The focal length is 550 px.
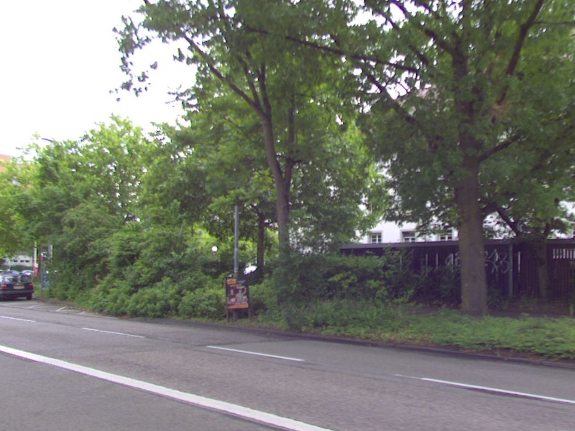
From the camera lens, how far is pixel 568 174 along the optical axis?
11.3 m

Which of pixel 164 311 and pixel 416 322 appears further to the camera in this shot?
pixel 164 311

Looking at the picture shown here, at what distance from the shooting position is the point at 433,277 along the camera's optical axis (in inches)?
879

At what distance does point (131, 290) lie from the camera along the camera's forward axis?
20.5 m

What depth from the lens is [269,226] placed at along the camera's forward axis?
3075cm

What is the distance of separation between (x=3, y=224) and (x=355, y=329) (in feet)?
135

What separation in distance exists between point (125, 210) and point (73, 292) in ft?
38.3

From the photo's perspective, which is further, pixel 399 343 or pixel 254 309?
pixel 254 309

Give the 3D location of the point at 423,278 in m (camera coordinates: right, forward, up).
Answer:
(5.22, 20.79, -2.34)

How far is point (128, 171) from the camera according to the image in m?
35.5

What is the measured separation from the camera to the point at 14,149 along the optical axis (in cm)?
5008

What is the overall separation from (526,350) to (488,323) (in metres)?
1.80

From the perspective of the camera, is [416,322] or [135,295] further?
[135,295]

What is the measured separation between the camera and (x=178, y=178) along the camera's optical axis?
2690cm

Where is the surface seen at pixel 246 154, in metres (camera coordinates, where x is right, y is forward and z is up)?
(-1.37, 19.53, 2.04)

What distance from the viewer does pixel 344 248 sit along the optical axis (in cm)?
1508

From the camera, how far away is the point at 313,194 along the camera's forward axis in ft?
91.9

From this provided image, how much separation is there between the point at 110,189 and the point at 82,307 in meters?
14.2

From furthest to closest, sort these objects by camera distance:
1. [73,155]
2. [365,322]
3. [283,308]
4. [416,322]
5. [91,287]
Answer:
[73,155] > [91,287] > [283,308] > [416,322] > [365,322]

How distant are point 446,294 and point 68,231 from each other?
54.1ft

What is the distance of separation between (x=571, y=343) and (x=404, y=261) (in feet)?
40.7

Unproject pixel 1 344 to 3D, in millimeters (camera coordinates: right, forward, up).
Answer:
(-5620, 11273, -2497)

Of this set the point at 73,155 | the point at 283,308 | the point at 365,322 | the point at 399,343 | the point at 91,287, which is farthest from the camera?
the point at 73,155
